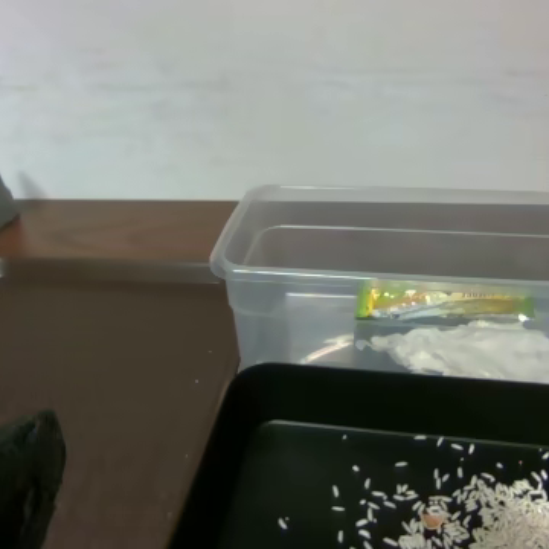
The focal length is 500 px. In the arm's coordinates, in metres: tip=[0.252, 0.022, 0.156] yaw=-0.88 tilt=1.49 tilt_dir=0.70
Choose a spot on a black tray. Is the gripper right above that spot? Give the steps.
Black tray: pixel (279, 455)
Going straight down, the gripper lands: below the picture
Offset right in the picture ≈ -0.023 m
Offset up in the picture ≈ 0.134 m
Picture right, in the arm's axes = (cos(yaw), sin(yaw)) = (cos(-0.88), sin(-0.88)) = (0.637, -0.771)
Picture up, in the arm's axes = (-sin(yaw), cos(yaw)) = (0.771, 0.637)
Move = offset right × picture right + offset up × picture up = -0.023 × (0.637, -0.771) + 0.134 × (0.771, 0.637) = (0.089, 0.103) m
Target = tip + move = (0.252, 0.022) + (0.089, 0.103) = (0.341, 0.125) m
Distance to move = √(0.089² + 0.103²) = 0.136 m
Lined up (within 0.02 m)? 0.136 ≥ 0.02, so no
